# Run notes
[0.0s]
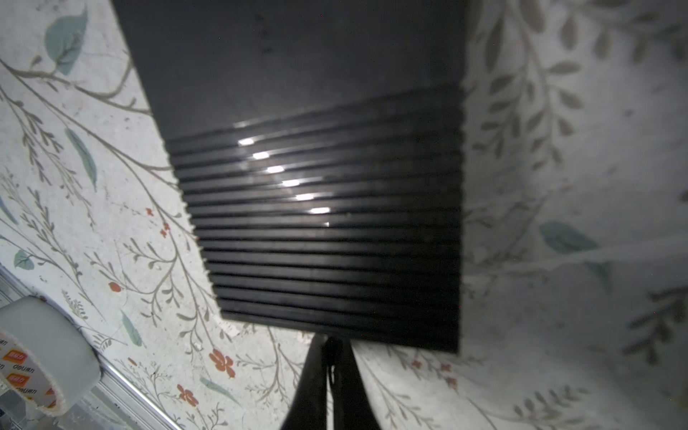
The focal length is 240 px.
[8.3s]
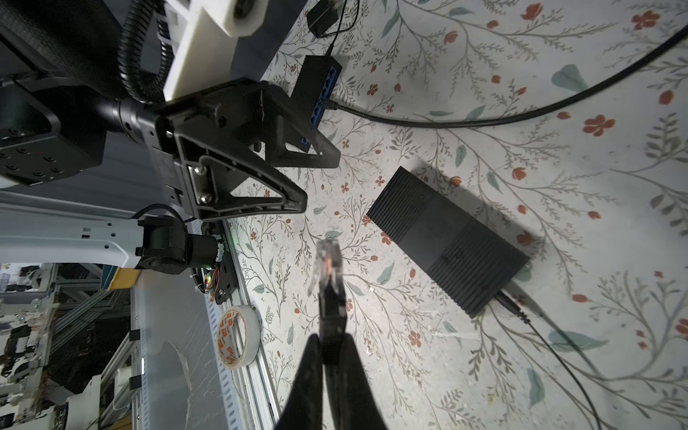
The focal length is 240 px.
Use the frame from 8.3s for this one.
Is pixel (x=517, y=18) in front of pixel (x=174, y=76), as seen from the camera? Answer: No
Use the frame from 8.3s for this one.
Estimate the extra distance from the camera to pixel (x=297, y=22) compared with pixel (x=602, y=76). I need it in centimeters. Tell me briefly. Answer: 29.2 centimeters, approximately.
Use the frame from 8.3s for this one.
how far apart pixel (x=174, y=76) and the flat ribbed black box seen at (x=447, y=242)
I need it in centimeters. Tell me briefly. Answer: 24.1 centimeters
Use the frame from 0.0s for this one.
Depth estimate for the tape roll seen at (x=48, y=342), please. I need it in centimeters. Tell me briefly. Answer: It's about 17.5 centimeters away.
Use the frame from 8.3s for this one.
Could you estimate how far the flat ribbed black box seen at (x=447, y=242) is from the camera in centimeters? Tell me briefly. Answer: It's 22.5 centimeters away.
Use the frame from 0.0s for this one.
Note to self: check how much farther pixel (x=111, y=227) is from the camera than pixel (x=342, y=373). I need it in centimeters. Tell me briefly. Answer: 5.0 centimeters farther.
